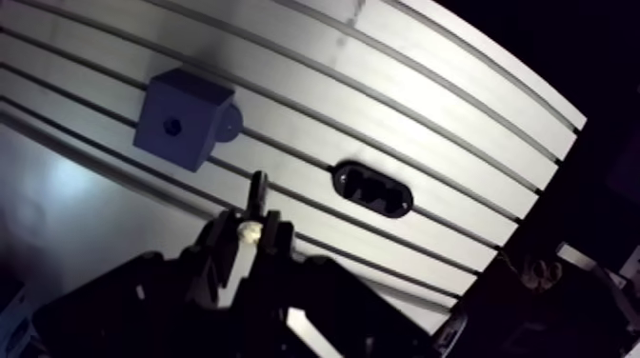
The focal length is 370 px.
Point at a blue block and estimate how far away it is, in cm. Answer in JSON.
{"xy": [181, 119], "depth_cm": 33.4}
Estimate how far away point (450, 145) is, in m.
0.411
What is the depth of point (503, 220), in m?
0.461
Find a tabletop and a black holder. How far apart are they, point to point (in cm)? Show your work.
Tabletop: at (458, 124), depth ≈ 39.8 cm
Black holder: at (373, 188), depth ≈ 41.9 cm
Offset in the image plane ≈ 12.5 cm
Depth offset = 41.9 - 39.8 = 2.1 cm
Total distance = √(offset in the image plane² + depth offset²) = √(12.5² + 2.1²) = 12.7 cm
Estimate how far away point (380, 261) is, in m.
0.499
